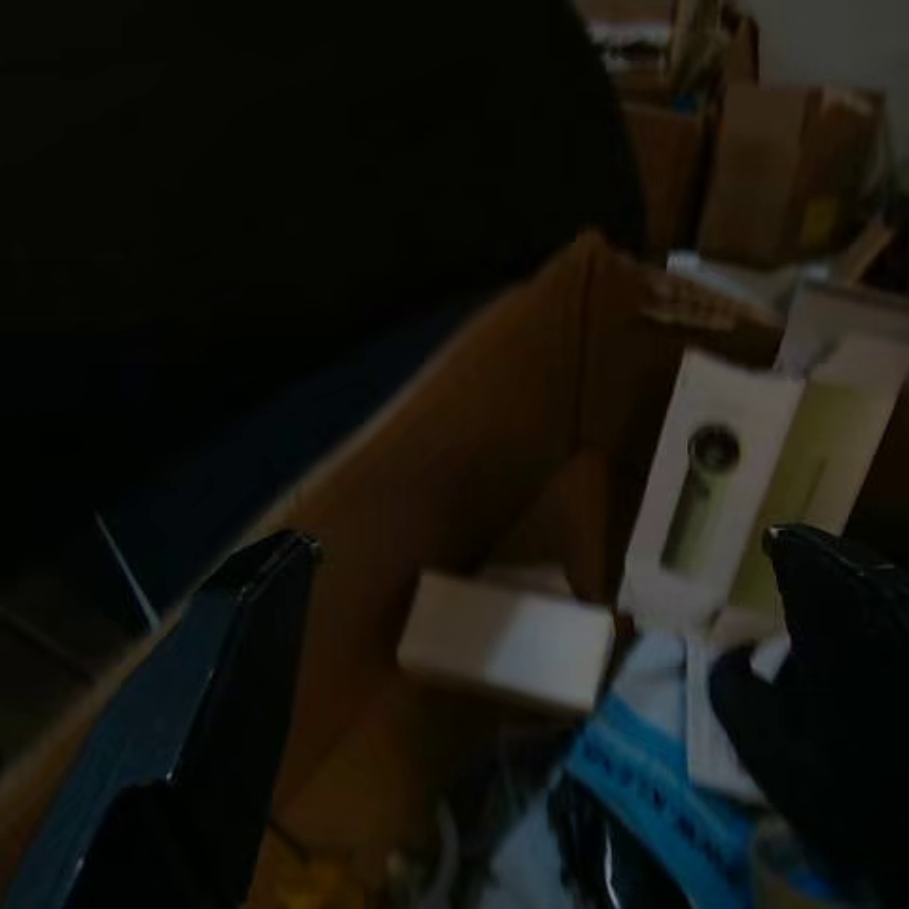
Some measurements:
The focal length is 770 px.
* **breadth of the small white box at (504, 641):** 1.9 inches.
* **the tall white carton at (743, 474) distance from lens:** 13.6 inches.
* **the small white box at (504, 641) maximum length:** 3.7 inches.
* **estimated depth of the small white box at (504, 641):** 14.0 inches.
